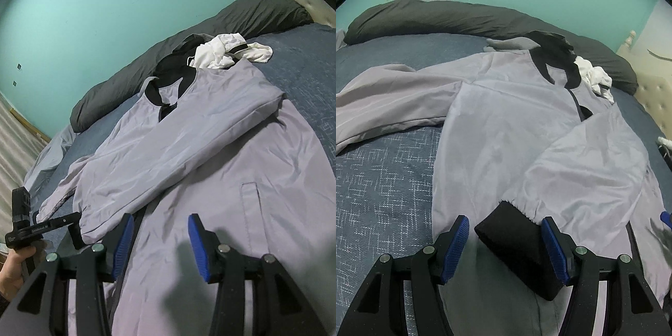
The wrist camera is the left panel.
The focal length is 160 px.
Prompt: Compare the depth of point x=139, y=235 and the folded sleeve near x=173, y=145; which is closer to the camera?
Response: point x=139, y=235

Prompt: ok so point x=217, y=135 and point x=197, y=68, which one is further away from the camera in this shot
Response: point x=197, y=68

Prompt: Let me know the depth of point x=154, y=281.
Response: about 12.5 cm

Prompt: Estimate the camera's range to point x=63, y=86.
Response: about 106.5 cm

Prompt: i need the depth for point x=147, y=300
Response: about 11.1 cm

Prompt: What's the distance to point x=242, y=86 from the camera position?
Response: about 23.5 cm

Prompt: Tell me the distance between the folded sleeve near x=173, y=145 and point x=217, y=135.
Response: about 7.9 cm

